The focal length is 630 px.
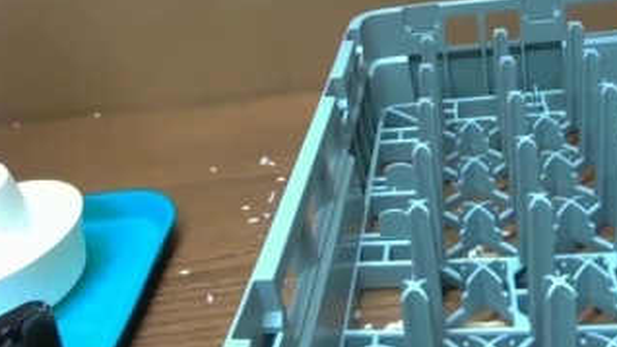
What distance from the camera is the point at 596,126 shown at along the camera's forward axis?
0.41 metres

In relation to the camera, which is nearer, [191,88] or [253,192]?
[253,192]

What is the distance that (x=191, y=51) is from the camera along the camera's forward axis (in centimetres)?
64.3

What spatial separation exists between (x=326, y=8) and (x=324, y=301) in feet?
1.19

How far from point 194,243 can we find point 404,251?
0.15 metres

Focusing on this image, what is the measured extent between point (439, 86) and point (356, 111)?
103 millimetres

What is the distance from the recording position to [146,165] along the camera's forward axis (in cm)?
57.2

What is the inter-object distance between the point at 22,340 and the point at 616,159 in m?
0.33

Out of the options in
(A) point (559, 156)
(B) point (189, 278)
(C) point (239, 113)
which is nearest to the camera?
(A) point (559, 156)

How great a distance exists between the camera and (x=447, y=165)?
459mm

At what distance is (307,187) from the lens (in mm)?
303

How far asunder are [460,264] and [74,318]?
9.25 inches

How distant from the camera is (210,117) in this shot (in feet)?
2.08

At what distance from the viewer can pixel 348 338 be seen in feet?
1.07

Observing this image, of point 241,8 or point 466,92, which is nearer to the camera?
point 466,92

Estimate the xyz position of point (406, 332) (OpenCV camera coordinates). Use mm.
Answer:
(38, 60, 245)

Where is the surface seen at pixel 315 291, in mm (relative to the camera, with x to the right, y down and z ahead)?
(4, 55, 303)

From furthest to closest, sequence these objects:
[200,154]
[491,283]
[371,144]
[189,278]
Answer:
1. [200,154]
2. [371,144]
3. [189,278]
4. [491,283]

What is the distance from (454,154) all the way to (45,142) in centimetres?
42.1

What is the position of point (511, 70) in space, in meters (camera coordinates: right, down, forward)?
(0.148, -0.075, 0.443)

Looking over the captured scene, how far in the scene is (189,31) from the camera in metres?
0.63

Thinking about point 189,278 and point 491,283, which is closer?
point 491,283

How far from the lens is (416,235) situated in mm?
299
